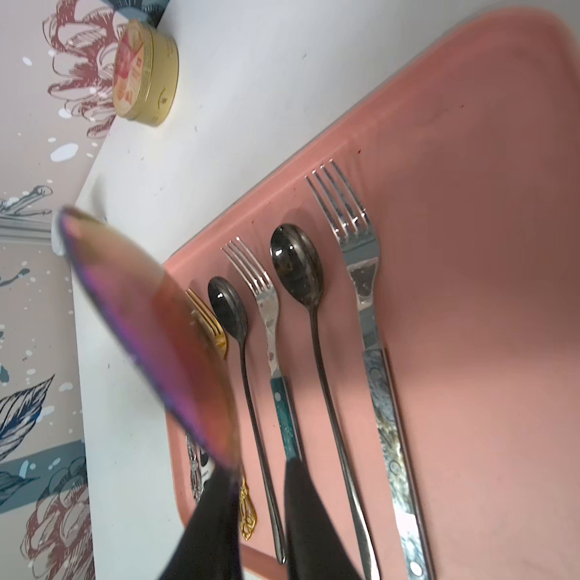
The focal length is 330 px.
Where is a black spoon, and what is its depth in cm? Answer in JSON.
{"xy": [223, 295], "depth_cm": 27.3}
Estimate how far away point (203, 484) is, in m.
0.304
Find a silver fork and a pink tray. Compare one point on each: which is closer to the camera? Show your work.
Silver fork: pixel (242, 258), depth: about 28.4 cm
Pink tray: pixel (560, 384), depth: about 13.4 cm
Compare the depths: 13.4 < 28.4
Closer to the camera: pink tray
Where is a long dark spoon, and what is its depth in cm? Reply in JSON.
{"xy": [294, 254], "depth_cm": 21.4}
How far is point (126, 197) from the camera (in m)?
0.496
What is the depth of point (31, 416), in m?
0.696
